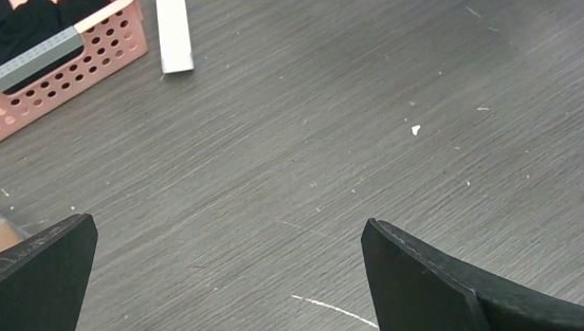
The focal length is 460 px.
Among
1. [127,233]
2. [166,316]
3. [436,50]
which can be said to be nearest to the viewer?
[166,316]

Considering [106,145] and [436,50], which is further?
[436,50]

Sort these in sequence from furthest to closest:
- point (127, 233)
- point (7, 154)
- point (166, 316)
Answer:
1. point (7, 154)
2. point (127, 233)
3. point (166, 316)

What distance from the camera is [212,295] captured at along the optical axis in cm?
34.7

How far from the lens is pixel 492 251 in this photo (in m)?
0.373

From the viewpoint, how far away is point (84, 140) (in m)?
0.401

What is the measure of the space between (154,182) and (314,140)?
0.145 m

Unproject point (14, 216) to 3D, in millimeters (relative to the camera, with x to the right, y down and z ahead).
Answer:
(-239, 44, 366)

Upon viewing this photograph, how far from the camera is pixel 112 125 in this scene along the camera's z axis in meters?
0.409

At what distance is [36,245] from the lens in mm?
104

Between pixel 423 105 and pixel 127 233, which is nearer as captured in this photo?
pixel 127 233

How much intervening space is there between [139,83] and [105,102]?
1.47 inches

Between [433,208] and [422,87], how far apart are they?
119mm

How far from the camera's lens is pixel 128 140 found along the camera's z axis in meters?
0.403

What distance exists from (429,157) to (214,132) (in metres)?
0.187

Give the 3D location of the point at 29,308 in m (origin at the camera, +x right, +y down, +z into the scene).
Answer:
(-0.058, 0.032, 0.094)

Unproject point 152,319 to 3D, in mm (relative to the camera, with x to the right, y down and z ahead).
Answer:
(-106, 118, 336)

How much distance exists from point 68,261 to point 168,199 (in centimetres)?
26.6

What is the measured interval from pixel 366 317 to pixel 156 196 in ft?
0.639

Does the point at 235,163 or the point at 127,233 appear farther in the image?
the point at 235,163

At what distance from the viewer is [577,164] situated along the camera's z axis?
409 millimetres

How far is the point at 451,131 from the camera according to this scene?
1.373 feet

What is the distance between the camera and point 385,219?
1.250 ft
